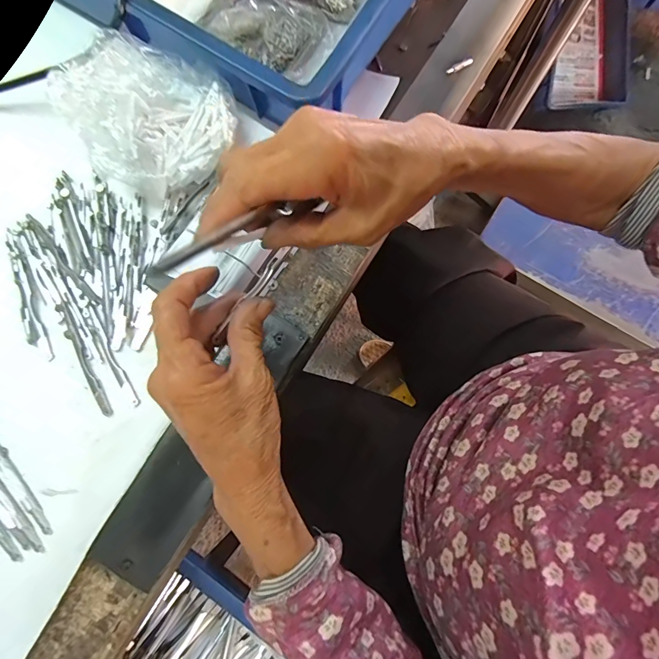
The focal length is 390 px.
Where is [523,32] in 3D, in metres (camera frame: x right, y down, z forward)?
(0.458, -0.702, 0.911)

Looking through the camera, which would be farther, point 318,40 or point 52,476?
point 318,40

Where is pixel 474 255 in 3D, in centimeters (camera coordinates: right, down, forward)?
(19.3, -9.9, 51.3)

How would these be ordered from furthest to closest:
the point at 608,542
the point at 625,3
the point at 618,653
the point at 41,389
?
the point at 625,3, the point at 41,389, the point at 608,542, the point at 618,653

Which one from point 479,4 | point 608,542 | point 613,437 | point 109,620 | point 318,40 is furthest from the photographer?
point 479,4

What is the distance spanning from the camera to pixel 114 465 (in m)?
0.29

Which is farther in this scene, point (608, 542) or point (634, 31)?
point (634, 31)

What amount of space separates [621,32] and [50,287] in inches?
69.80

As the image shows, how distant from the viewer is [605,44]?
4.056ft

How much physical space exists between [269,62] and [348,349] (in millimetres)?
718

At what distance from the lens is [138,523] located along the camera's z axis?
28.0cm

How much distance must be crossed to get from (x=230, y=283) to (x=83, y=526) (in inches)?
8.07

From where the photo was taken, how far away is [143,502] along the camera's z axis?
0.939 ft

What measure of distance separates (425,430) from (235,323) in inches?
8.27

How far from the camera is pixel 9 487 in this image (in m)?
0.29

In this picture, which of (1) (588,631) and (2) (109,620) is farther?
(2) (109,620)

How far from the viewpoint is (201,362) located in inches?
7.37

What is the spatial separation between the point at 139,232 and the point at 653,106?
66.68 inches

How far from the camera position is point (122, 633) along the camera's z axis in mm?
269

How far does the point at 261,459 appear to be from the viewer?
0.20 m

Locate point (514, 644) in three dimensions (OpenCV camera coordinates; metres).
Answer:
(0.104, 0.177, 0.217)

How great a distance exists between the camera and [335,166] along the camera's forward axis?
0.539ft

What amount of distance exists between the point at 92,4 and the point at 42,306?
0.34 metres
